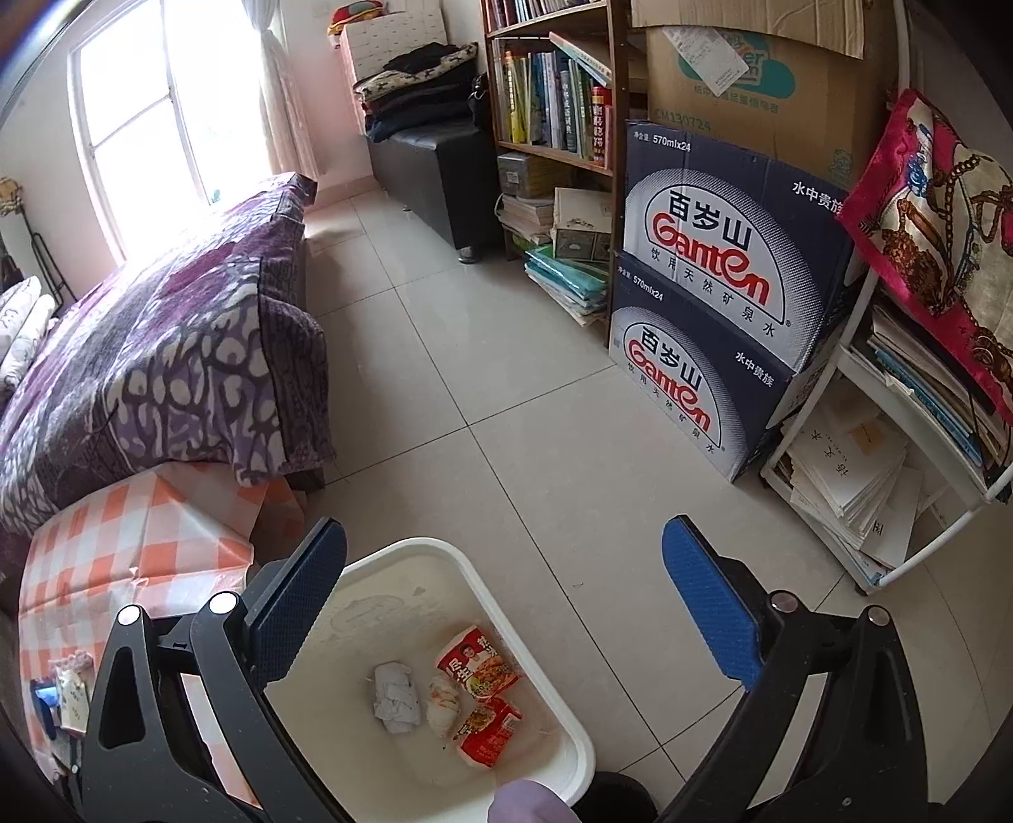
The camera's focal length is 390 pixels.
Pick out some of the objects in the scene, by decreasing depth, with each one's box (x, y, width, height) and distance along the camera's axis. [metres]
1. black leather sofa: [368, 118, 135, 145]; 0.852 m
2. paper stack: [525, 244, 83, 82]; 0.710 m
3. dark blue cardboard box: [610, 252, 226, 228]; 0.493 m
4. red snack wrapper: [436, 626, 83, 75]; 0.378 m
5. dark blue cardboard box: [624, 122, 240, 250]; 0.355 m
6. crumpled white tissue: [374, 662, 48, 72]; 0.351 m
7. red snack wrapper: [455, 697, 67, 72]; 0.325 m

